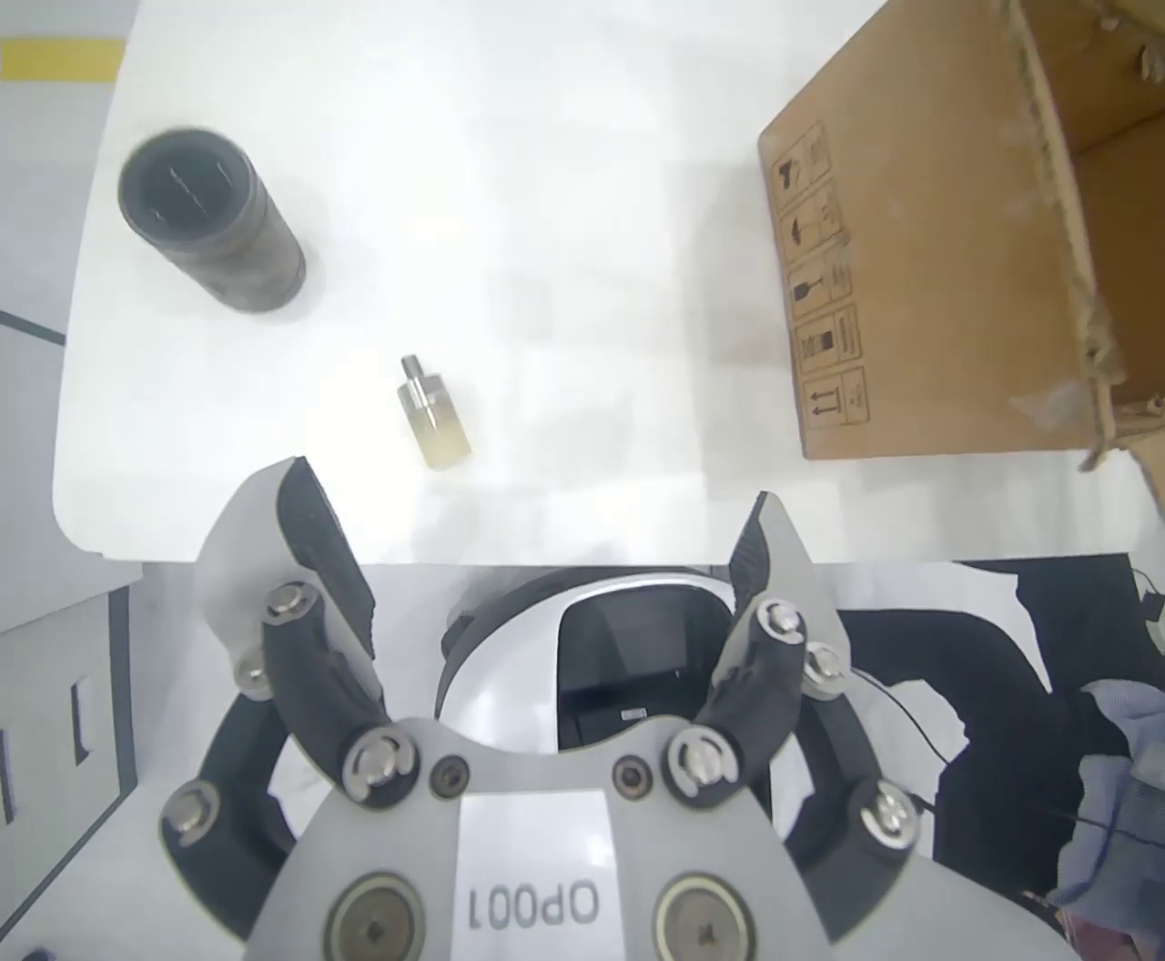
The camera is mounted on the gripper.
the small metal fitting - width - 2.4 cm
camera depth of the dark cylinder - 15.6 cm
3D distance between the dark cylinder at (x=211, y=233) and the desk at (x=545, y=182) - 18.6 cm
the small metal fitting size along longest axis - 6.2 cm
